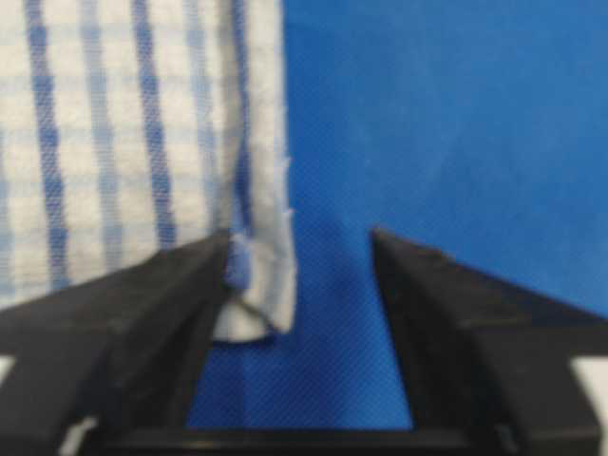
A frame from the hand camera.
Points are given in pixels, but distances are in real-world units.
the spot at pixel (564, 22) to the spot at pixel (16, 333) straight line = 17 centimetres.
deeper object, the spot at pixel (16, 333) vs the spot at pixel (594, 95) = The spot at pixel (594, 95).
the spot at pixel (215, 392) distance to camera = 16 centimetres.
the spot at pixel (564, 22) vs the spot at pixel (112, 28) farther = The spot at pixel (564, 22).
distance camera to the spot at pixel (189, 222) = 16 centimetres.
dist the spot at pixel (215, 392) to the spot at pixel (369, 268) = 5 centimetres.
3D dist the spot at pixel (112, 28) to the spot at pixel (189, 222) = 5 centimetres.
